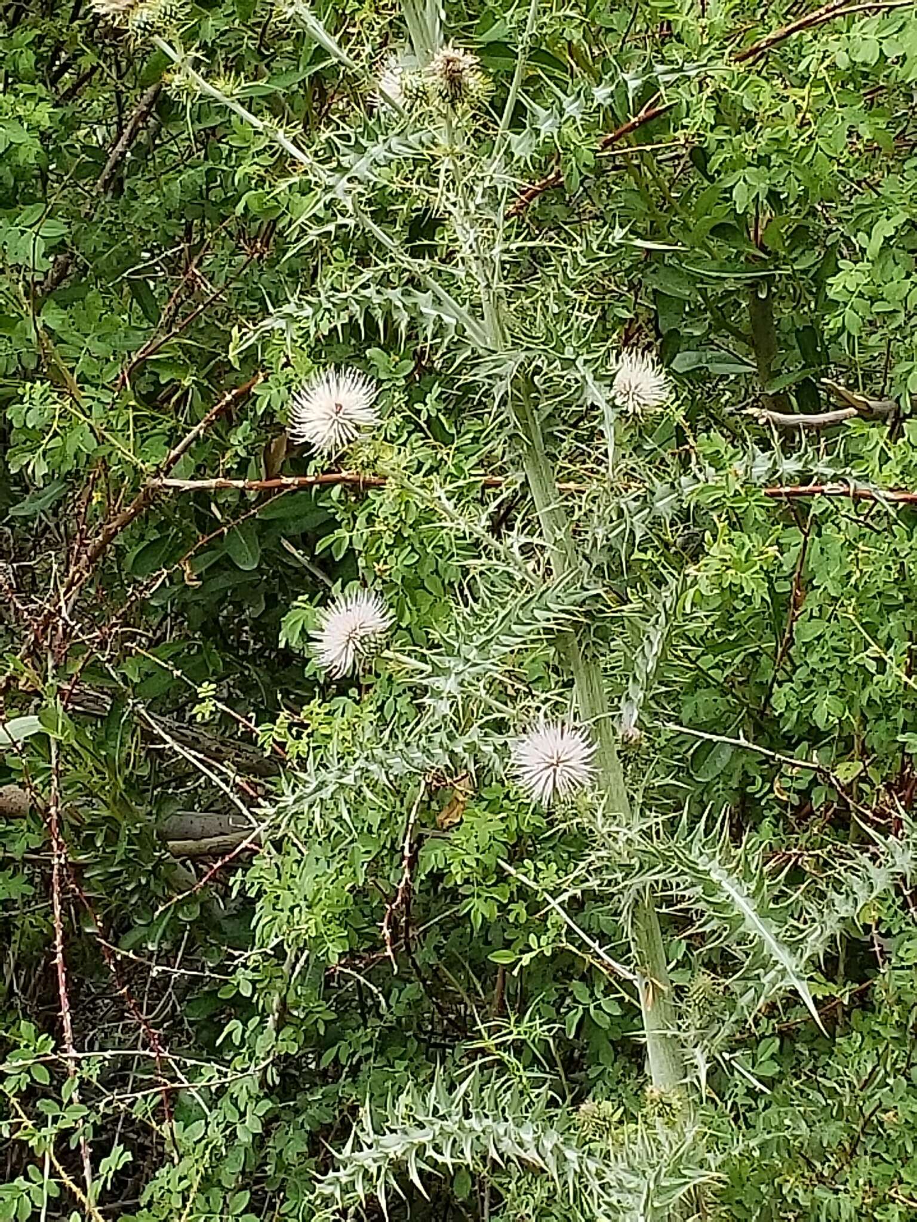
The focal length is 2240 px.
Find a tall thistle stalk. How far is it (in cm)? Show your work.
Pixel: (569, 645)
Edges: (408, 22), (679, 1085)
Apparent size = √((679 − 408)² + (1085 − 22)²) = 1097 px
Actual size ≈ 51.8 cm
Distance from the camera = focal length × actual size / apparent size = 2240 × 51.8 / 1097 = 105.8 cm
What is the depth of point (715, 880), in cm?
105.0
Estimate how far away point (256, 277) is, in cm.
156.6
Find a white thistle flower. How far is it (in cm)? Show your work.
Pixel: (333, 410)
Edges: (290, 439), (372, 382)
Apparent size = √((372 − 290)² + (439 − 382)²) = 100 px
Actual size ≈ 4.9 cm
Distance from the camera = focal length × actual size / apparent size = 2240 × 4.9 / 100 = 109.8 cm
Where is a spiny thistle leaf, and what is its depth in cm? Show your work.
Pixel: (735, 900)
Edges: (681, 821), (823, 1029)
Apparent size = √((823 − 681)² + (1029 − 821)²) = 252 px
Actual size ≈ 11.9 cm
Distance from the camera = focal length × actual size / apparent size = 2240 × 11.9 / 252 = 105.8 cm
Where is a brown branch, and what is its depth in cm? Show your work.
Pixel: (60, 945)
Edges: (53, 736), (89, 1194)
Apparent size = √((89 − 53)² + (1194 − 736)²) = 459 px
Actual size ≈ 30.0 cm
Distance from the camera = focal length × actual size / apparent size = 2240 × 30.0 / 459 = 146.4 cm
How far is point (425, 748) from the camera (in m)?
1.08
